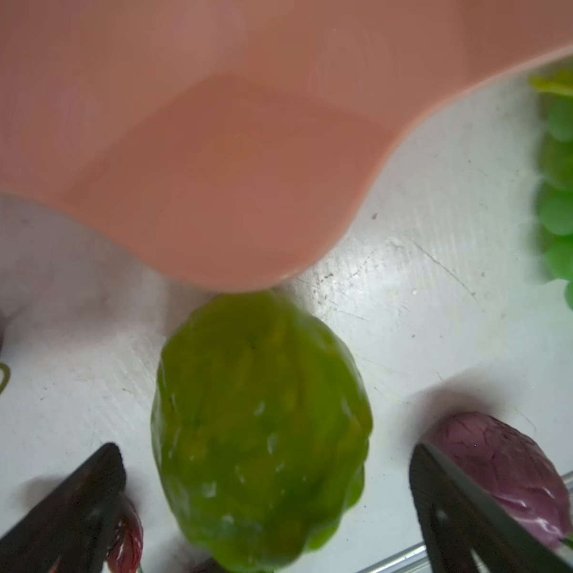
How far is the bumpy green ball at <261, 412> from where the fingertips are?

roughly 0.026 metres

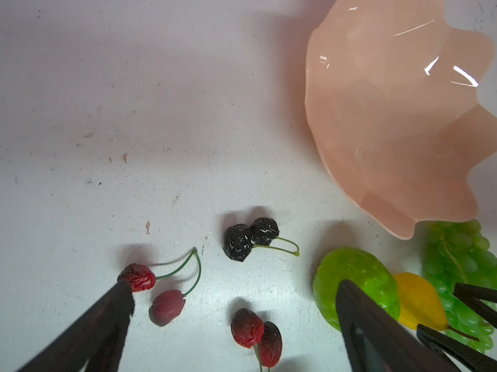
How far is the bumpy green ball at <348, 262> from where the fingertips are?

roughly 0.174 metres

